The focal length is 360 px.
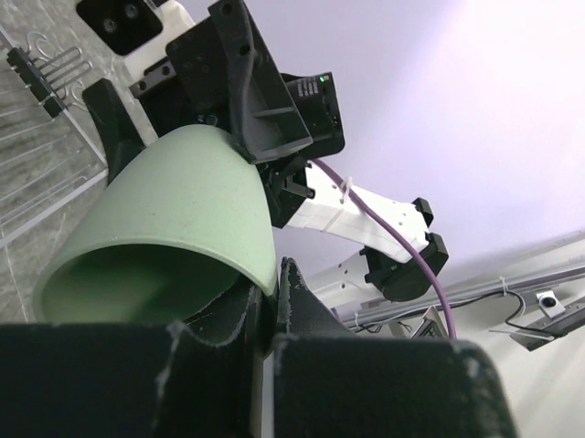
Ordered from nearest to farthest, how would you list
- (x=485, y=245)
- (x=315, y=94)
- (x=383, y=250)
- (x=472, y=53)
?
(x=315, y=94), (x=383, y=250), (x=472, y=53), (x=485, y=245)

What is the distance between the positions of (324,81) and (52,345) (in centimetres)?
29.7

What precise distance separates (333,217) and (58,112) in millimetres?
382

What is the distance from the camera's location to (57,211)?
1.571 ft

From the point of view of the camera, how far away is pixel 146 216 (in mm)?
103

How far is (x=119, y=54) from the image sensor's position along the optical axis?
0.245 m

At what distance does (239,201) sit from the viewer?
0.129m

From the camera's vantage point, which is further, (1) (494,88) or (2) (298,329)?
(1) (494,88)

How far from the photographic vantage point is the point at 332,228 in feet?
1.347

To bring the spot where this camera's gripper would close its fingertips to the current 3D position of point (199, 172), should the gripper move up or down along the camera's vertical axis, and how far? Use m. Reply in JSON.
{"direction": "up", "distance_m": 0.035}

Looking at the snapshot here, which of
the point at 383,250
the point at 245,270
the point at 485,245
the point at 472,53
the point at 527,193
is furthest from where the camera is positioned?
the point at 485,245

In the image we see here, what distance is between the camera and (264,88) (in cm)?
21.8

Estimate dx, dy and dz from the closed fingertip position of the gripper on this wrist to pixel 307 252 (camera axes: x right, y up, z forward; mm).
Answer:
(48, -62, 770)

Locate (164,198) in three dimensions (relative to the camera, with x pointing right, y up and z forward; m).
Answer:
(-0.040, 0.007, 0.112)

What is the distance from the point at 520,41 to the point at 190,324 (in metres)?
0.827

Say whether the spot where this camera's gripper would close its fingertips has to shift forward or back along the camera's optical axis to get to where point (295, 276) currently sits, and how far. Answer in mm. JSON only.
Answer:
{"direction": "back", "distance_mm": 31}

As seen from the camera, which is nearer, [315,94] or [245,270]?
[245,270]

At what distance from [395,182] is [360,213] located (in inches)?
18.03

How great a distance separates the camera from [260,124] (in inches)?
7.51

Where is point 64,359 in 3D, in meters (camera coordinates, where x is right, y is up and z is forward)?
(-0.020, -0.012, 0.032)

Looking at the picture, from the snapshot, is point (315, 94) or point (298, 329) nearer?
point (298, 329)

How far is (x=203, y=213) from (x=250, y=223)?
19 millimetres

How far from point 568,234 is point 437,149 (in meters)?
0.385

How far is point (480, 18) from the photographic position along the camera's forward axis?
656mm

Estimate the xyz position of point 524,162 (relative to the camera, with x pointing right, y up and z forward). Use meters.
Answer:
(0.507, 0.127, 0.771)

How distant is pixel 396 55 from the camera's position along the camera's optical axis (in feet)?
2.301

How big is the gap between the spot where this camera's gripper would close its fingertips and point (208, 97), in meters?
0.140
